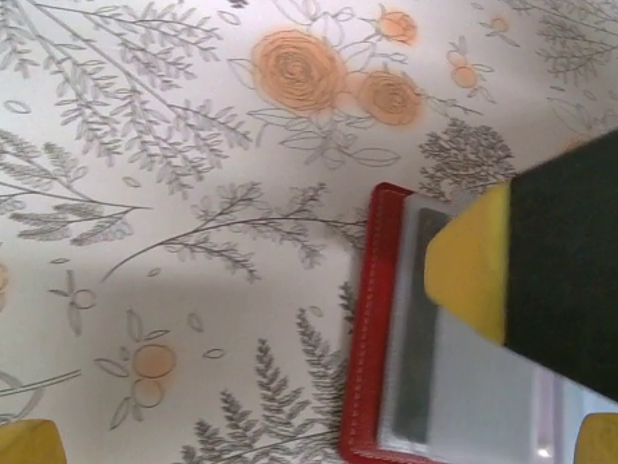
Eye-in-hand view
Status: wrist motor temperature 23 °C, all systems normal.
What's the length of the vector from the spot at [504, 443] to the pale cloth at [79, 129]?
0.191 m
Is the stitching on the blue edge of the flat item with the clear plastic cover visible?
The edge of that flat item is red, not blue, and stitching can be seen along it.
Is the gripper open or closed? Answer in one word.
Open
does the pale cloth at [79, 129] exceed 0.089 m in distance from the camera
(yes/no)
yes
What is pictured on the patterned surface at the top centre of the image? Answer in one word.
Flowers
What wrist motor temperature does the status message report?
The wrist motor temperature is reported as 23 °C.
